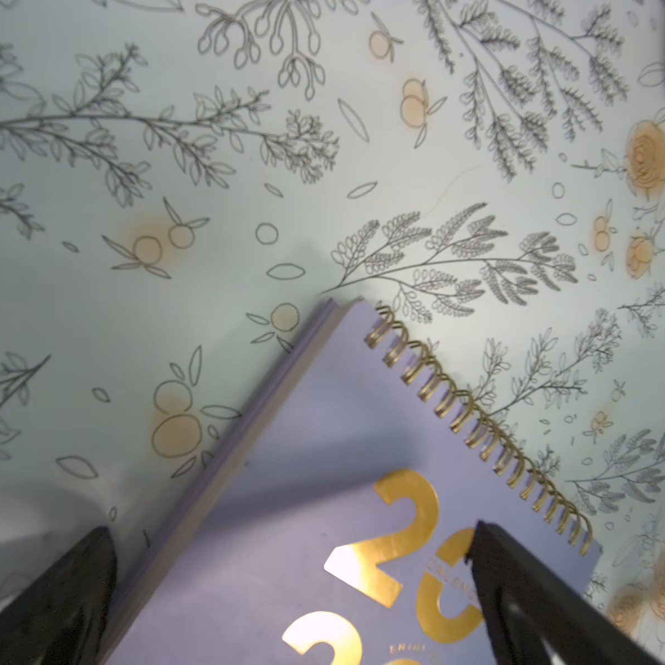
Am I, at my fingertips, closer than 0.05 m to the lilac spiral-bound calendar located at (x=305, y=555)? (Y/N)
Y
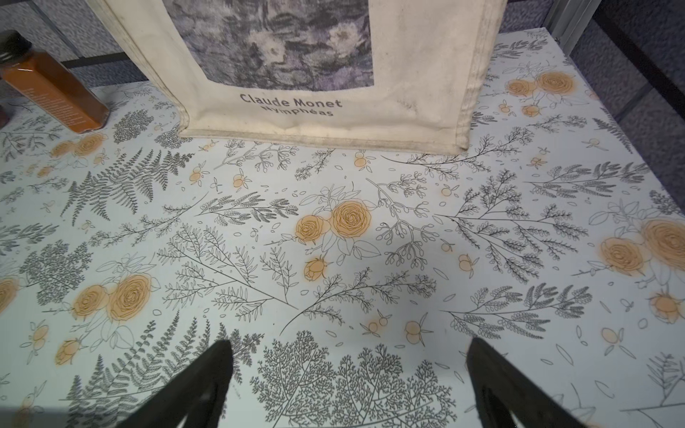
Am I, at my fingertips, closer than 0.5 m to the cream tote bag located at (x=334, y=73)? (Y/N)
Y
